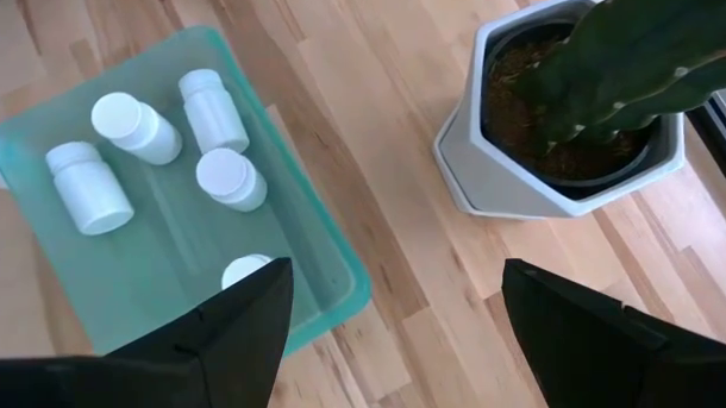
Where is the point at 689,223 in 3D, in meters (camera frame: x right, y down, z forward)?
(0.316, 0.018, 0.366)

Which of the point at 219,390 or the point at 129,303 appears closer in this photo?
the point at 219,390

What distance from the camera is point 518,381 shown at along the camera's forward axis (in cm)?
33.6

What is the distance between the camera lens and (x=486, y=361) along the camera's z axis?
33.8 centimetres

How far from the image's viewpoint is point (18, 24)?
14.40 inches

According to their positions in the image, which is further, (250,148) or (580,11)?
(250,148)

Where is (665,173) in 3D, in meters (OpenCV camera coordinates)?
(0.178, -0.018, 0.223)

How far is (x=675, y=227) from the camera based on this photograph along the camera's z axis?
364 mm

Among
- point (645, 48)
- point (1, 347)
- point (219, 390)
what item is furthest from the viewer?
point (1, 347)

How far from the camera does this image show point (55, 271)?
33.2cm

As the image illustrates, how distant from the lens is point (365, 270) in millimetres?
344

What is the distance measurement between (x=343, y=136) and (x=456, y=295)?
179mm

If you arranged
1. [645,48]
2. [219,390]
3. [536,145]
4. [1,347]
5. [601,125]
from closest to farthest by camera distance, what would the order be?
[219,390] < [645,48] < [601,125] < [536,145] < [1,347]

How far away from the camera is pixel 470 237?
35.3 cm

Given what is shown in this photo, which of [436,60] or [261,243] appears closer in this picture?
[261,243]

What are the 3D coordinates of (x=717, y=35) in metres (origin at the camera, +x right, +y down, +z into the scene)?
(0.123, -0.059, 0.132)

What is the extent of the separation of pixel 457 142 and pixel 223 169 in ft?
0.552

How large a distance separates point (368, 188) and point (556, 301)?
11.04 inches

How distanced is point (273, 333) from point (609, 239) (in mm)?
371

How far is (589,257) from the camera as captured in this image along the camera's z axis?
35.6 centimetres

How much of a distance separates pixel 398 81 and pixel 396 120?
0.131 ft

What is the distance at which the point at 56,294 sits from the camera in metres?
0.329

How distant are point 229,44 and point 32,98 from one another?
0.603 feet
